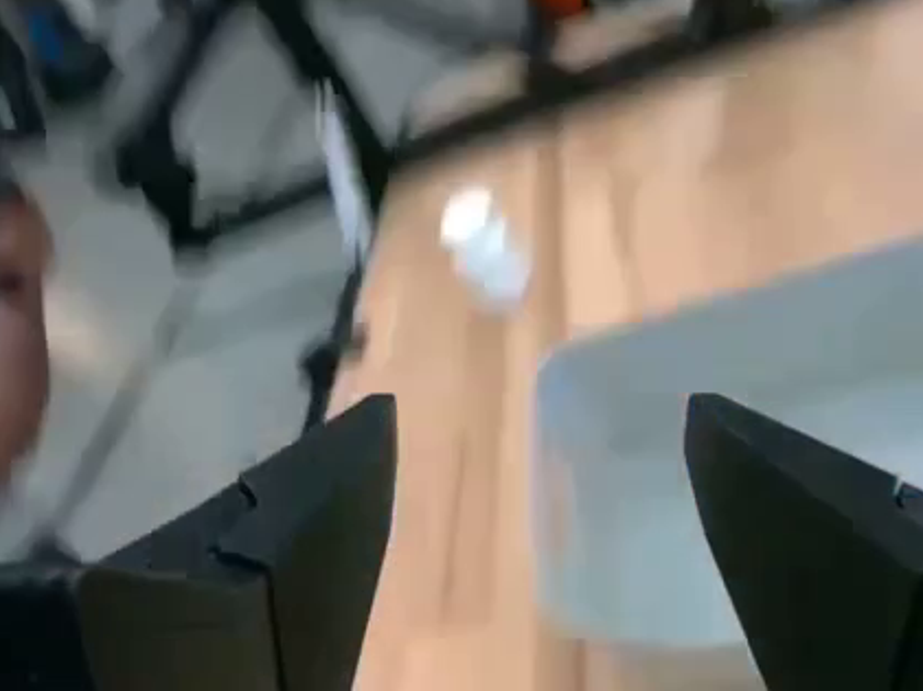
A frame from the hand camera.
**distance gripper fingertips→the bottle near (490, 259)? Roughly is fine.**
38 cm

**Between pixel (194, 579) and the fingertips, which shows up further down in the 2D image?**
pixel (194, 579)

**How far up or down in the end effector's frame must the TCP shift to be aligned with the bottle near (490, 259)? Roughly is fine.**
down by 9 cm

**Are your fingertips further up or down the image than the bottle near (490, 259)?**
down

